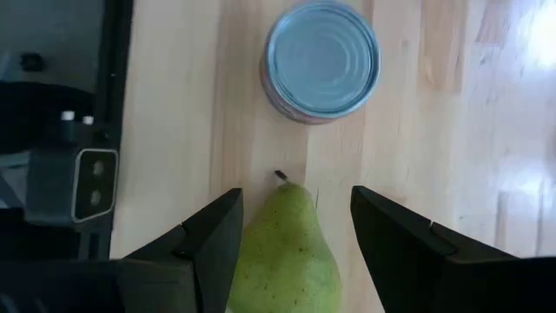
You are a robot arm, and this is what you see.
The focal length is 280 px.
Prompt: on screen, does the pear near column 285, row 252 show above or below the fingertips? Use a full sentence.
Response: In the image, the pear near column 285, row 252 is below the fingertips.

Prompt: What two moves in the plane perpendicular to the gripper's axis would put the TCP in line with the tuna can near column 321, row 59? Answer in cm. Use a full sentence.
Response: The in-plane displacement from the gripper axis to the tuna can near column 321, row 59 amounts to 2.0cm right and 4.9cm up.

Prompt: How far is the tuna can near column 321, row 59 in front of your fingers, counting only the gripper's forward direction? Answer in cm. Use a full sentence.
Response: Ignoring sideways offset, the tuna can near column 321, row 59 is ahead of the fingertips along the approach axis by 11.0cm.

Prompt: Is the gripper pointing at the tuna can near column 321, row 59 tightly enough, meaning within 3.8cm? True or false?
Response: False

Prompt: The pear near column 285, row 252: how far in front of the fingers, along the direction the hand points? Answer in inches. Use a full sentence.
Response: Along the tool axis, the pear near column 285, row 252 sits beyond the tool tip by 1.3in.

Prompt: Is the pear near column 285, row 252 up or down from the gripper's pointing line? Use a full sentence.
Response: For pointing at the pear near column 285, row 252, the required vertical shift in gripper coordinates is down.

